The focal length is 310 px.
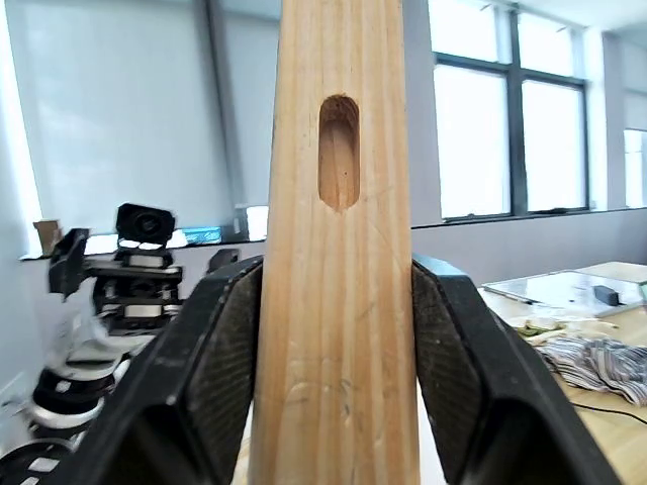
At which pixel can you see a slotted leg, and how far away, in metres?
(339, 254), 0.081 metres

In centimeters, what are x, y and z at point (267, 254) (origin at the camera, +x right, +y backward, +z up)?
(-1.7, -8.1, -0.1)

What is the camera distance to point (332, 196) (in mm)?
90

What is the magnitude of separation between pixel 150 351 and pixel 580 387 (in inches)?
33.55

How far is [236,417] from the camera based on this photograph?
6.8 cm

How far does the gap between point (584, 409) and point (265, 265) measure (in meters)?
0.772

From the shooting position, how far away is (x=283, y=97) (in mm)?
91

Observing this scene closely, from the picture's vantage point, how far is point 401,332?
7.8 cm

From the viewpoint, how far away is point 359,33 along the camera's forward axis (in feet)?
0.316

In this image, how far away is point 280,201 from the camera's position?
83 mm

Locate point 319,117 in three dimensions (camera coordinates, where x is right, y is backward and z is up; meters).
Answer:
(-0.003, -0.090, 0.039)

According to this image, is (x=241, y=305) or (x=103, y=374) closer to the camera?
(x=241, y=305)

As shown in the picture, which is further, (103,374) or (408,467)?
(103,374)

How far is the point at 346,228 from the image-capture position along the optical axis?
82 millimetres

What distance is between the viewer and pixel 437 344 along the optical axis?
67 mm

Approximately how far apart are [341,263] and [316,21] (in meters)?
0.077

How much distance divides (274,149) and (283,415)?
0.070 metres
